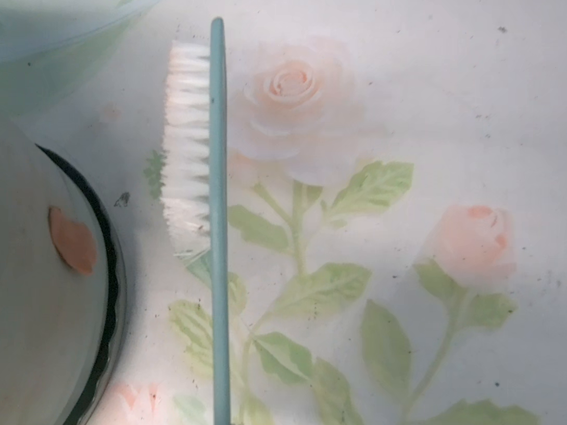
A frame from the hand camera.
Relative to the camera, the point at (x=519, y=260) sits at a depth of 227 millimetres.
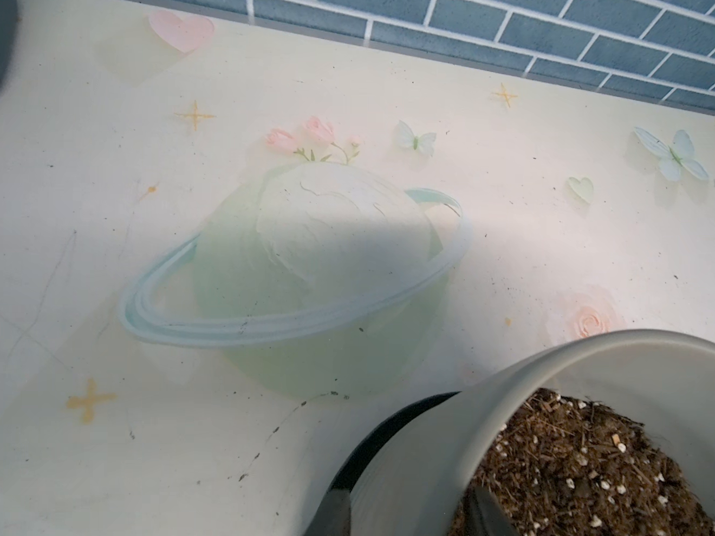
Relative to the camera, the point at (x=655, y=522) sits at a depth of 125 millimetres.
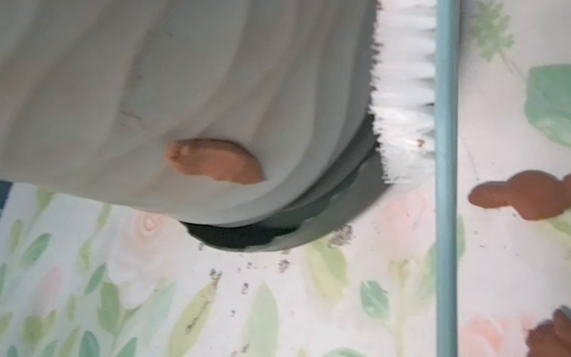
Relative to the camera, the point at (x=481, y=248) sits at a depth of 182 millimetres.
